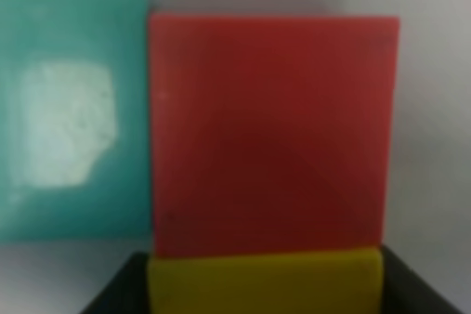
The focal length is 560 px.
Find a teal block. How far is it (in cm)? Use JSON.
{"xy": [39, 152], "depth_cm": 9.9}
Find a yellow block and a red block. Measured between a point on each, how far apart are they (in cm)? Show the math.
Yellow block: pixel (266, 302), depth ≈ 10.5 cm
Red block: pixel (270, 135), depth ≈ 10.0 cm
Gap in the image plane ≈ 3.1 cm
Depth gap = 10.5 - 10.0 = 0.5 cm
Total distance = sqrt(gap in the image plane^2 + depth gap^2) = sqrt(3.1^2 + 0.5^2) = 3.1 cm
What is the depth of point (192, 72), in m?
0.096
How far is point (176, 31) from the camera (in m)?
0.094
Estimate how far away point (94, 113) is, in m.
0.098
